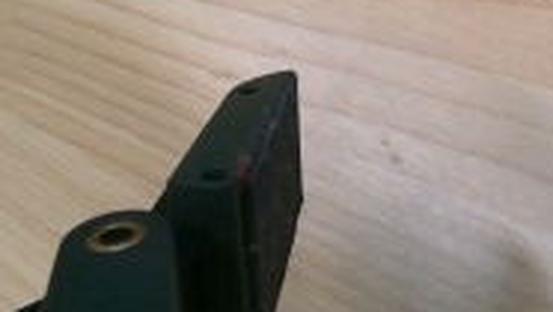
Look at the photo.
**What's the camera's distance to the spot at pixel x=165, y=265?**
6.5 cm.

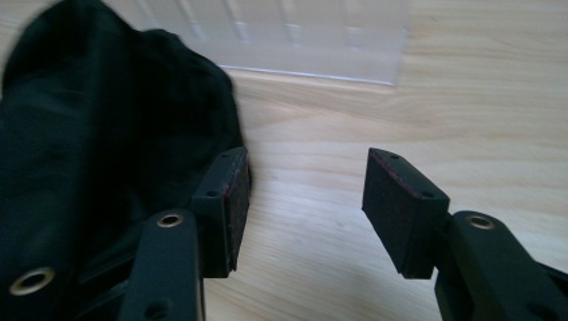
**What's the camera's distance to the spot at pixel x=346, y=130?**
18.9 cm.

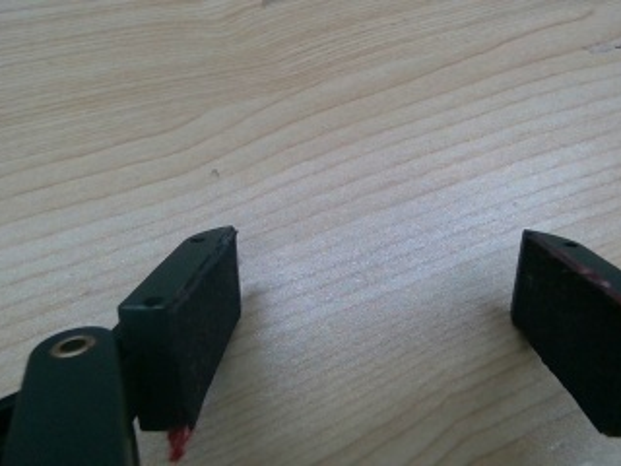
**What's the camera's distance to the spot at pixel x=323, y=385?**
13.5 cm.

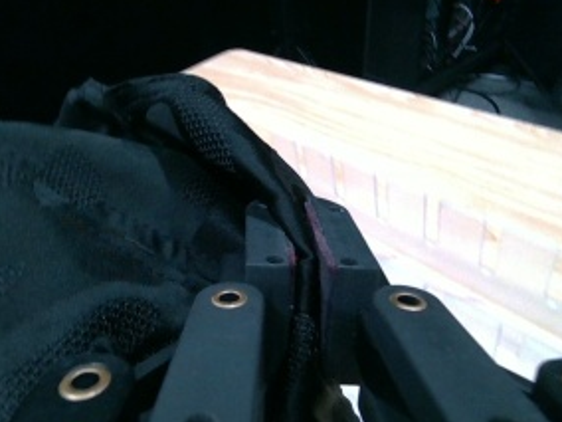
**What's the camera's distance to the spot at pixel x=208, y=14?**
143.8 cm.

